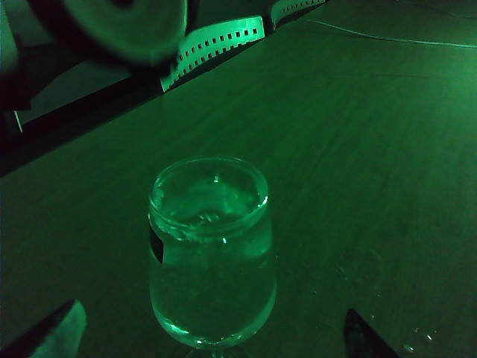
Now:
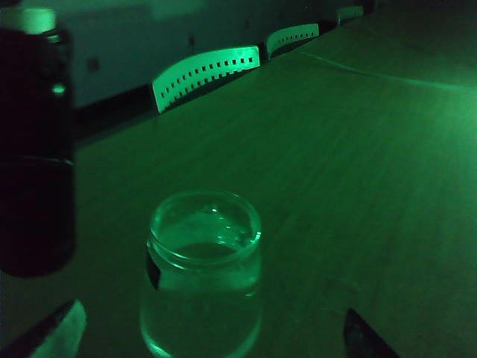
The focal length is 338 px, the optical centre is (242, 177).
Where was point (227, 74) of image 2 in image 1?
[231, 47]
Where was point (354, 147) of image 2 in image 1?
[367, 114]
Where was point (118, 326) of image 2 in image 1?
[135, 305]
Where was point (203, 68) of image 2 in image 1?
[206, 43]
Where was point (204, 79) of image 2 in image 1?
[208, 54]
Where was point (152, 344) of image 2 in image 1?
[166, 322]
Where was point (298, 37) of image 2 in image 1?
[303, 5]
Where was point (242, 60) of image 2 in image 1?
[246, 32]
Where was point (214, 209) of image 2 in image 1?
[218, 177]
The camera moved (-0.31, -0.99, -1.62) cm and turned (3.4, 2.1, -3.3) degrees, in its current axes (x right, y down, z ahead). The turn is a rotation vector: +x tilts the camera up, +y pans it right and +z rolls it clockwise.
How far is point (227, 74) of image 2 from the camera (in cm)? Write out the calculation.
In image 1: (231, 47)
Lens distortion: small
With the camera's turn undone = (231, 47) rotated by (-3.4, -2.1, 3.3) degrees = (226, 69)
Shift in y = 69 - 74 = -5 px, too small to triangulate
Depth ~ 110.3 cm
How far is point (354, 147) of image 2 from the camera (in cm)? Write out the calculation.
In image 1: (367, 114)
Lens distortion: small
With the camera's turn undone = (367, 114) rotated by (-3.4, -2.1, 3.3) degrees = (355, 142)
Shift in y = 142 - 147 = -5 px, too small to triangulate
Depth ~ 74.7 cm
